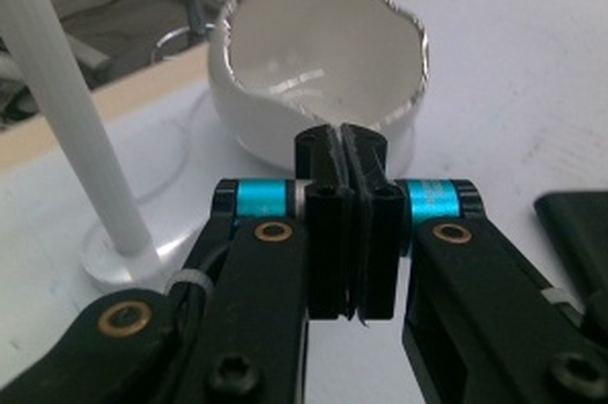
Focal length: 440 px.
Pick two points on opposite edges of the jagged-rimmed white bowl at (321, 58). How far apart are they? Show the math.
True size ≈ 12.9 cm
Edge pixels: (209, 62), (427, 74)
Size in the image = √((427 − 209)² + (74 − 62)²) = 218 px
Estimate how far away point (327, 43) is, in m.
0.317
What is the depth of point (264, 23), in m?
0.287
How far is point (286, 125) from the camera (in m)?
0.234
